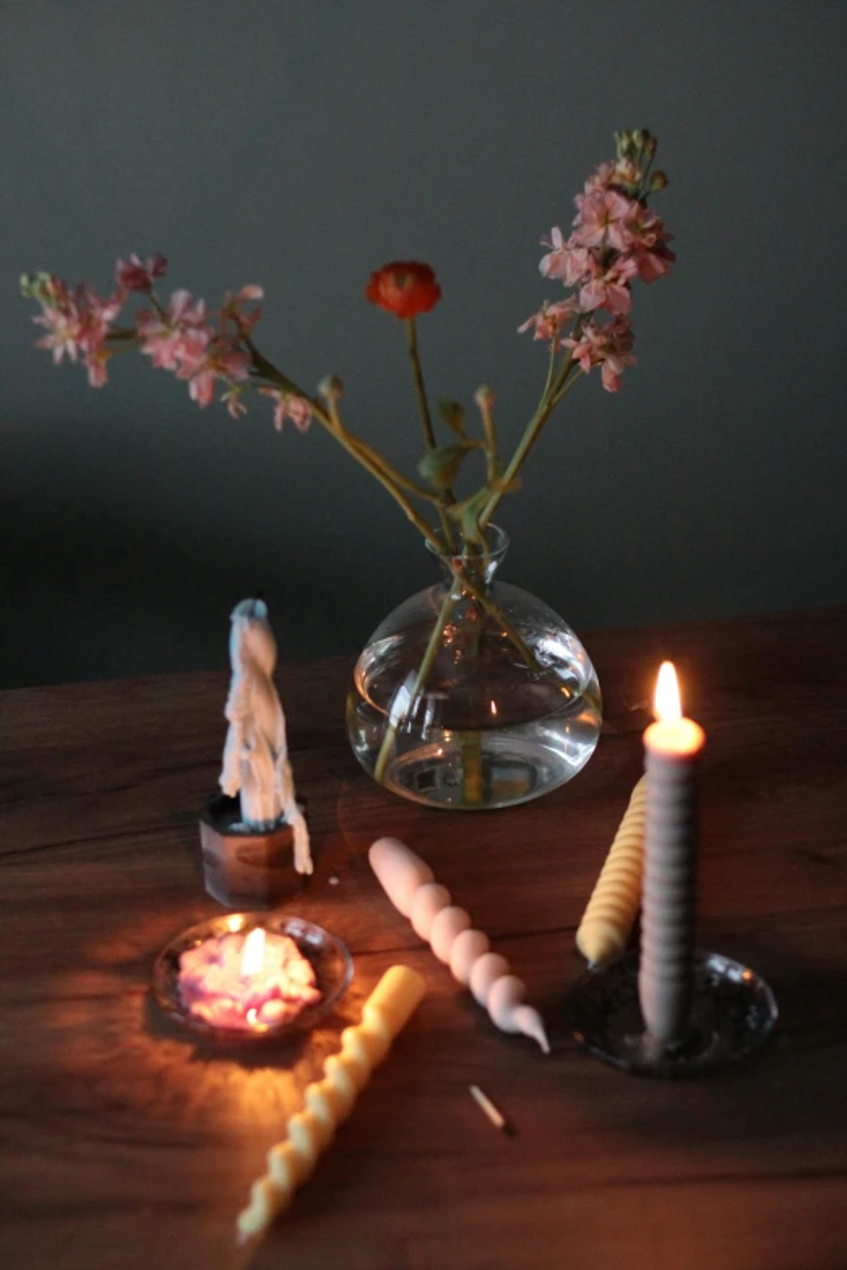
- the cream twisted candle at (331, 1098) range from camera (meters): 1.017
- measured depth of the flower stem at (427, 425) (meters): 1.181
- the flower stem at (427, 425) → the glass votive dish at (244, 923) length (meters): 0.272
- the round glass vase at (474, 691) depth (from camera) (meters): 1.220
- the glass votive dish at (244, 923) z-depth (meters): 1.148
